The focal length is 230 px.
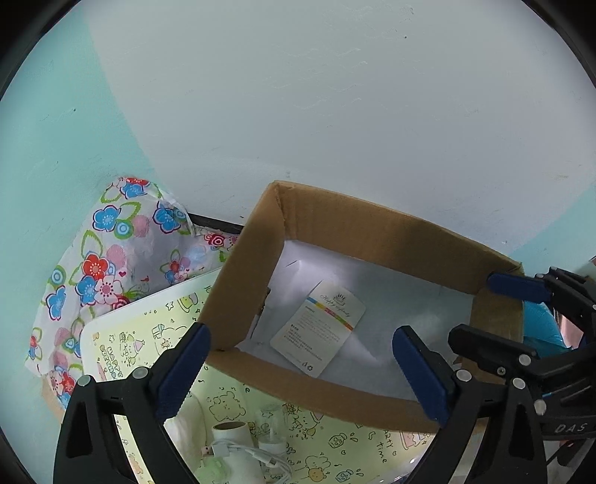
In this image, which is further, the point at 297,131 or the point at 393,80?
the point at 297,131

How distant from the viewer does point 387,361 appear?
0.229 metres

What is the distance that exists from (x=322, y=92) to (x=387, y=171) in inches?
4.54

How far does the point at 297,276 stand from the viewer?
30.3 cm

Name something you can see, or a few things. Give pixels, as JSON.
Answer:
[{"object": "smooth printed card", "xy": [319, 328]}]

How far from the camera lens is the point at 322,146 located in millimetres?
239

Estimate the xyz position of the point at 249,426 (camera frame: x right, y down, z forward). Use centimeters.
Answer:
(-6.1, 22.6, 23.1)

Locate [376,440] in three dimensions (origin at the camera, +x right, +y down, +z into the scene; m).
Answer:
(0.094, 0.222, 0.190)

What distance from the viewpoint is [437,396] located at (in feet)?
0.190

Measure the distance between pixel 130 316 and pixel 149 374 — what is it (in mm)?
332

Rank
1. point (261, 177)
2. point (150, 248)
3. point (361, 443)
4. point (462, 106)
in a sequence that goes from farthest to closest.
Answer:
point (150, 248), point (261, 177), point (361, 443), point (462, 106)

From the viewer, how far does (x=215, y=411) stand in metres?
0.249

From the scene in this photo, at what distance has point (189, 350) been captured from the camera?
8.1 centimetres

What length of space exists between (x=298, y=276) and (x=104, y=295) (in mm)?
432

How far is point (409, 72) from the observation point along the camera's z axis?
12.5 cm

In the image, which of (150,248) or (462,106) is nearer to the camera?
(462,106)

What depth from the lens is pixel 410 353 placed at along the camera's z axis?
83mm

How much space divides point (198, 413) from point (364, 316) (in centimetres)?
26.6
